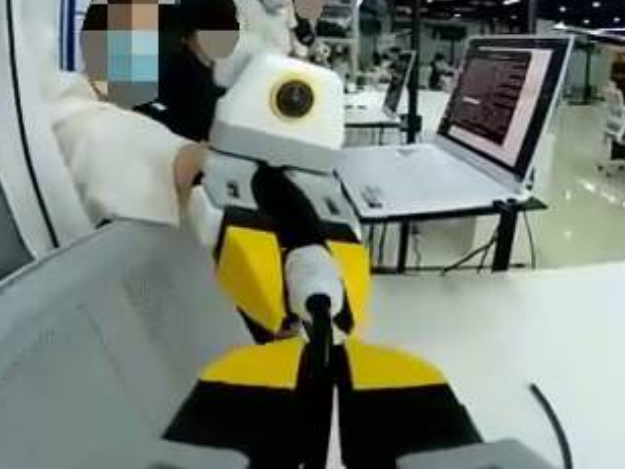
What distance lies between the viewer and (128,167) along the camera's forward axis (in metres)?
0.30

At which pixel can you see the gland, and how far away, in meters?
(313,279), 0.162 meters

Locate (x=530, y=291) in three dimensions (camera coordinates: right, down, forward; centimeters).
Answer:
(33.7, 10.2, 60.7)

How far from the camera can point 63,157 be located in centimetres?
29.6

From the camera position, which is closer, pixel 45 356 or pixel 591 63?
pixel 45 356

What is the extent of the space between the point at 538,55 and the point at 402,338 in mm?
467

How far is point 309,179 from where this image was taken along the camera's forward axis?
0.25m

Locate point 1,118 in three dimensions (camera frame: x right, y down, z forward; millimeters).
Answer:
(-226, -70, 240)

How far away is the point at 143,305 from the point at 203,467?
25.8cm

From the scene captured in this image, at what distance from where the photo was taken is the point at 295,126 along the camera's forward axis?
0.24 meters

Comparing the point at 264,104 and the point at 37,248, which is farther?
the point at 37,248

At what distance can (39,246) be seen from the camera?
271 millimetres

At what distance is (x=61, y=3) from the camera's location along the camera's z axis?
143.3cm

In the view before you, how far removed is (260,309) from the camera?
182 mm

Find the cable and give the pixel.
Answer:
[313,352]

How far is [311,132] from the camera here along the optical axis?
0.24 meters

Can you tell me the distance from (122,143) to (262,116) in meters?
0.14

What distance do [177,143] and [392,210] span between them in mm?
328

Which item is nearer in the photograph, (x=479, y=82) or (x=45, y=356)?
(x=45, y=356)
